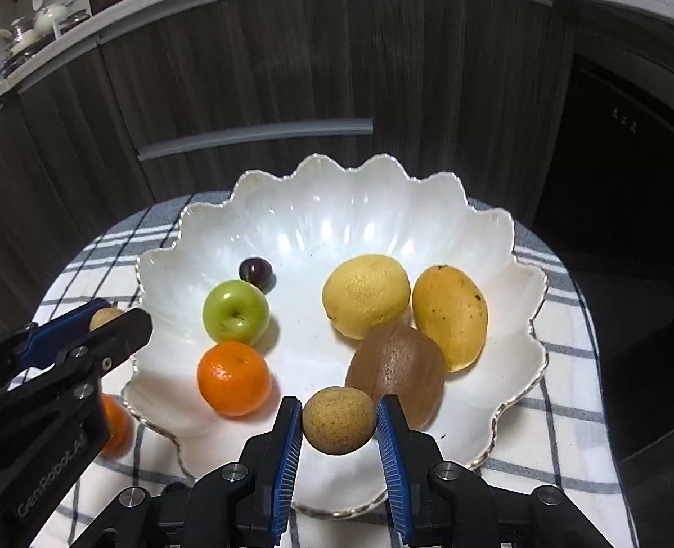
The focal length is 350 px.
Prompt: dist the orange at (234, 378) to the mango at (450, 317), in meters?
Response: I'd say 0.138m.

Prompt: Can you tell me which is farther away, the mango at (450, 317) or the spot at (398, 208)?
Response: The spot at (398, 208).

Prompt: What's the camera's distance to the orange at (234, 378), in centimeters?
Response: Around 19.2cm.

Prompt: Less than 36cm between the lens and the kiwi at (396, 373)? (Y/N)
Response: Y

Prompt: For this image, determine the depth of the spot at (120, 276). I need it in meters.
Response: Somewhere near 0.336m.

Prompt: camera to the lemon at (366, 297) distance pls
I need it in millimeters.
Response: Around 215mm.

